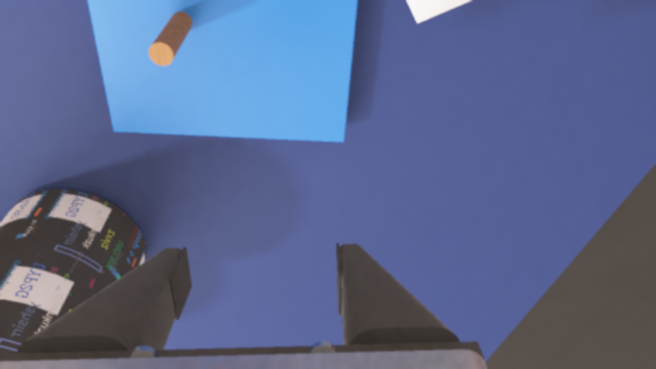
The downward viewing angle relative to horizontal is 54°.
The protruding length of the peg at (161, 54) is 34 millimeters.
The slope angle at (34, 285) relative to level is 90°.
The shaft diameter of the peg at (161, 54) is 9 millimeters.
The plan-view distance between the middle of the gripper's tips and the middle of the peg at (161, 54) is 53 millimeters.
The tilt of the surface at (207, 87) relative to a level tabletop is 0°.
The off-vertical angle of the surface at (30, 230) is 0°.
